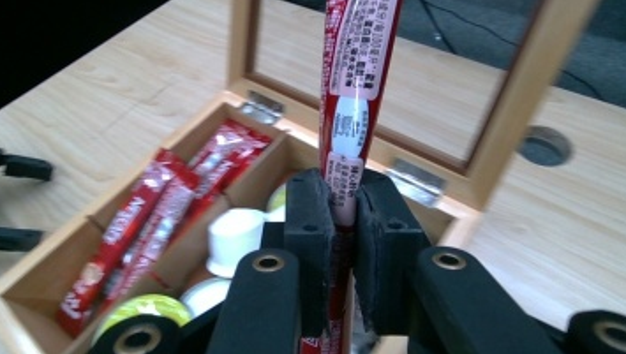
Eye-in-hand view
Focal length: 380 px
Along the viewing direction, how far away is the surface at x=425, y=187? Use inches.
Its depth is about 10.0 in.

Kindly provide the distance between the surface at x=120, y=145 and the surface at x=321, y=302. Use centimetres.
The distance is about 39.4 cm.

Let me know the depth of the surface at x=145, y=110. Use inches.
Looks like 17.1 in.

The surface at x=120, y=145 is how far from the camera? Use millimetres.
Roughly 406 mm.

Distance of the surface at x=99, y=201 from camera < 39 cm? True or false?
true

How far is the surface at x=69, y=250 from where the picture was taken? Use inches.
Approximately 10.3 in.

